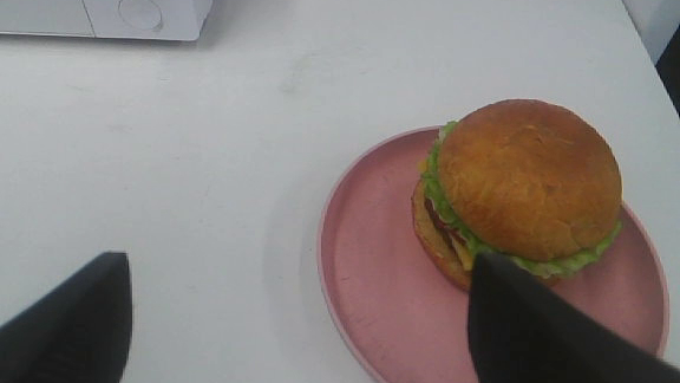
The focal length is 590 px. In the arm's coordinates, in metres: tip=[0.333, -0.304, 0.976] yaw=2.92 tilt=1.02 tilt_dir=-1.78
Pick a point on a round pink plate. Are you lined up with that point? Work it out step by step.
Round pink plate: at (398, 292)
Going straight down, the gripper lands: below the image
Offset right in the image ≈ 0.063 m
Offset up in the image ≈ 0.099 m
Image right, in the arm's axes = (cos(yaw), sin(yaw)) = (cos(2.92), sin(2.92)) = (-0.976, 0.220)
Image up, in the arm's axes = (-sin(yaw), cos(yaw)) = (-0.220, -0.976)
Move = offset right · image right + offset up · image up = 0.063 · (-0.976, 0.220) + 0.099 · (-0.220, -0.976) = (-0.083, -0.083) m
Target = tip + move = (0.333, -0.304) + (-0.083, -0.083) = (0.250, -0.387) m
Length of the move = √((-0.083)² + (-0.083)²) = 0.117 m
Lined up (within 0.02 m)? 0.117 ≥ 0.02, so no
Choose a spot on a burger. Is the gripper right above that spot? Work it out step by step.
Burger: at (524, 188)
Going straight down, the gripper lands: below the image
Offset right in the image ≈ 0.117 m
Offset up in the image ≈ 0.117 m
Image right, in the arm's axes = (cos(yaw), sin(yaw)) = (cos(2.92), sin(2.92)) = (-0.976, 0.220)
Image up, in the arm's axes = (-sin(yaw), cos(yaw)) = (-0.220, -0.976)
Move = offset right · image right + offset up · image up = 0.117 · (-0.976, 0.220) + 0.117 · (-0.220, -0.976) = (-0.140, -0.088) m
Target = tip + move = (0.333, -0.304) + (-0.140, -0.088) = (0.193, -0.392) m
Length of the move = √((-0.140)² + (-0.088)²) = 0.165 m
Lined up (within 0.02 m)? 0.165 ≥ 0.02, so no
